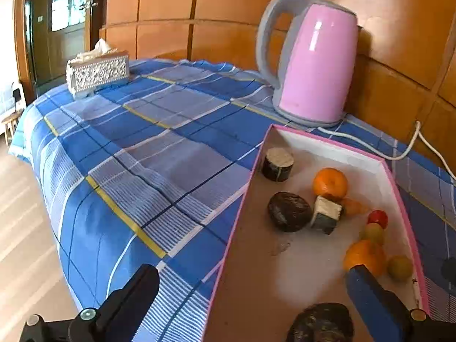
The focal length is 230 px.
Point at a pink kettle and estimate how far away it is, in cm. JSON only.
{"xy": [314, 63], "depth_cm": 32.8}
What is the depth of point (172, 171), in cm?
25.9
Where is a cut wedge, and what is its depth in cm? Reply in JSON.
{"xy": [327, 215], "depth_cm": 20.7}
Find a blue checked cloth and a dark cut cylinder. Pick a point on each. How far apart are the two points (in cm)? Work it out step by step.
Blue checked cloth: pixel (136, 163), depth ≈ 26.1 cm
Dark cut cylinder: pixel (277, 164), depth ≈ 25.6 cm
Gap across the image ≈ 17.7 cm
Depth gap = 26.1 − 25.6 = 0.5 cm
Straight-line distance = √(gap across the image² + depth gap²) = √(17.7² + 0.5²) = 17.7 cm
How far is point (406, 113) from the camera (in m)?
0.43
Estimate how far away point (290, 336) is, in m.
0.13
